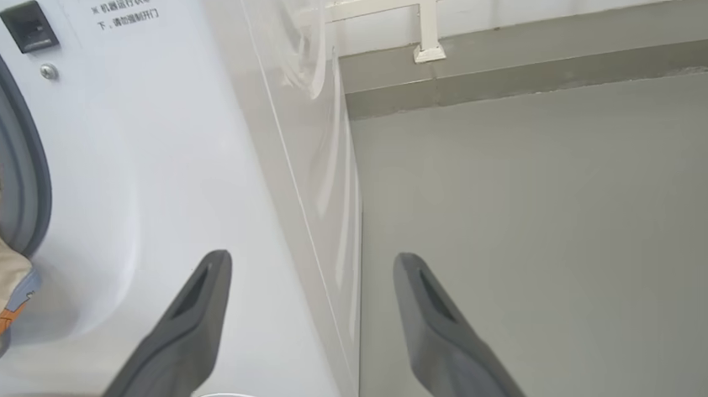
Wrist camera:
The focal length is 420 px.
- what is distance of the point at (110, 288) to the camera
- 0.291m, roughly.
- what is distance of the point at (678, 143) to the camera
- 0.765m, roughly.
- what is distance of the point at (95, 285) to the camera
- 0.299m, roughly.
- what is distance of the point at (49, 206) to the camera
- 0.253m, roughly.
